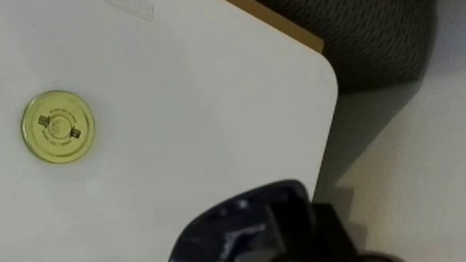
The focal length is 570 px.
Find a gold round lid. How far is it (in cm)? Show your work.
Location: (57, 125)
Endpoints: (58, 90), (58, 163)
Apparent size = 163 - 90 = 73 px
Real size ≈ 6.6 cm
Depth = focal length · real size / apparent size = 570 · 6.6 / 73 = 51.5 cm
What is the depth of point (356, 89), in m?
0.975
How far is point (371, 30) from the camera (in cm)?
82.8
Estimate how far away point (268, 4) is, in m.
0.750
